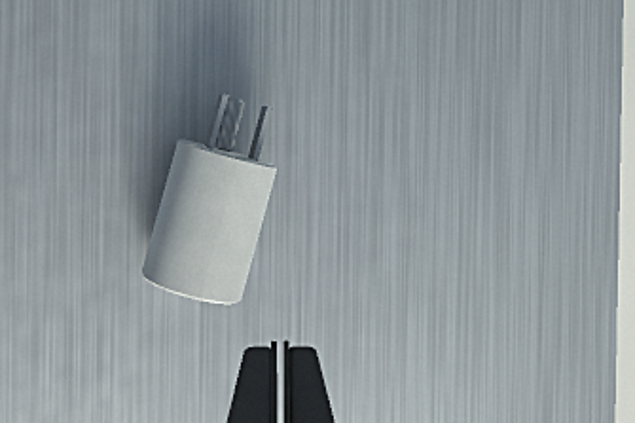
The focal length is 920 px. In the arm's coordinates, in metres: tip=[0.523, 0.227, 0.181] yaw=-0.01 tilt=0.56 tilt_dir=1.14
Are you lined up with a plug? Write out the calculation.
Plug: pixel (211, 211)
Where the gripper would land: (188, 252)
Offset right in the image ≈ 0.006 m
Offset up in the image ≈ 0.010 m
Image right, in the arm's axes = (cos(yaw), sin(yaw)) = (cos(-0.01), sin(-0.01)) = (1.000, -0.010)
Image up, in the arm's axes = (-sin(yaw), cos(yaw)) = (0.010, 1.000)
Move = offset right × image right + offset up × image up = 0.006 × (1.000, -0.010) + 0.010 × (0.010, 1.000) = (0.006, 0.010) m
New position = tip + move = (0.523, 0.227) + (0.006, 0.010) = (0.529, 0.237) m
Distance to move = √(0.006² + 0.010²) = 0.012 m
Lined up (within 0.02 m)? 0.012 < 0.02, so yes
